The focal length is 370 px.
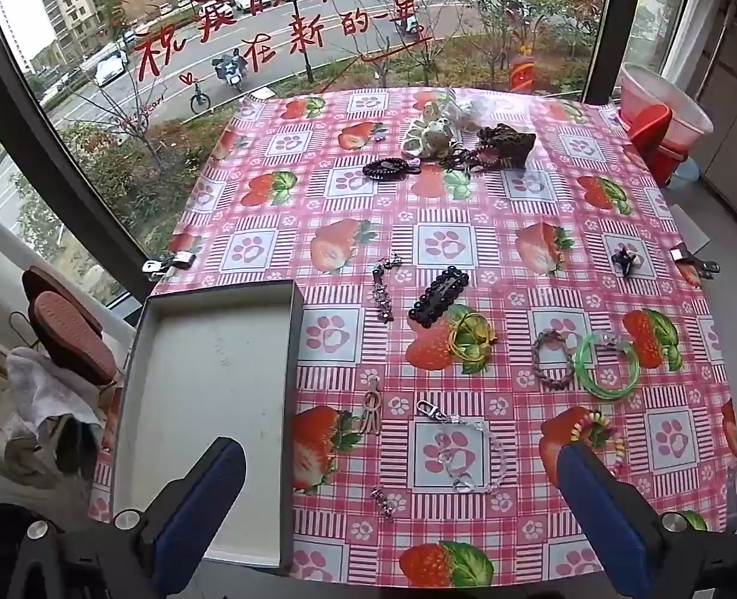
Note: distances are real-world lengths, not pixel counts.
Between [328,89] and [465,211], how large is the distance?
0.588m

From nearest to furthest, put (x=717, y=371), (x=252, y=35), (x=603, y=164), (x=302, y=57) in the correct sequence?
(x=717, y=371) → (x=603, y=164) → (x=252, y=35) → (x=302, y=57)

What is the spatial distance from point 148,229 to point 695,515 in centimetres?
125.2

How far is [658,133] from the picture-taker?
65.2 centimetres

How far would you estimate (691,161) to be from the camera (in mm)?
1168

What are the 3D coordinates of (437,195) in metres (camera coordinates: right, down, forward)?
(0.093, -0.145, 0.498)

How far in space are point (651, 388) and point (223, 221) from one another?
615 millimetres

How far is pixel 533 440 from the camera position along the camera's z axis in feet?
1.038

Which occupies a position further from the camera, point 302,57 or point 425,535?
point 302,57

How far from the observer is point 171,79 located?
24.43 inches

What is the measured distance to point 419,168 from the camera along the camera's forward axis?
53.3 centimetres

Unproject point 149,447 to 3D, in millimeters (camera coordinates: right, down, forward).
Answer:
(-258, 163, 354)

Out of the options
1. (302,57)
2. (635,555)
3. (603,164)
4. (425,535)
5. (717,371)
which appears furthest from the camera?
(302,57)

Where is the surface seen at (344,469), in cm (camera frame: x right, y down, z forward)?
(-2.5, 16.1, 32.9)

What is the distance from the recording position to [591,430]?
0.310 meters

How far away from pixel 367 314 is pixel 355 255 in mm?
86

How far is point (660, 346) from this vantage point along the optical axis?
343mm

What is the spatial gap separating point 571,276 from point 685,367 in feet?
0.623

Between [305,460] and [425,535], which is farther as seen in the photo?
[305,460]

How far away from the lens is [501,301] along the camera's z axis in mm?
401

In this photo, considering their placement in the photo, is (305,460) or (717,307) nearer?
(305,460)

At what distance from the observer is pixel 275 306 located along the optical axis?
16.89 inches

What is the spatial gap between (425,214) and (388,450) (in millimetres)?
302
